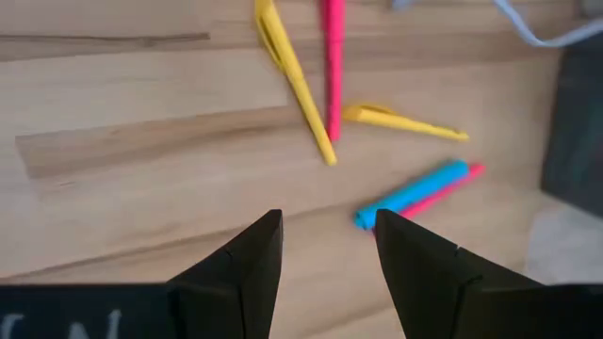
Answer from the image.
If this photo were flipped upside down, would the yellow marker at (270, 27) appear above the blue marker at (453, 172)?
1. no 2. yes
1
Judging by the camera image, is 'the gripper is not to the left of the blue marker at (453, 172)' true or false?
1. false 2. true
1
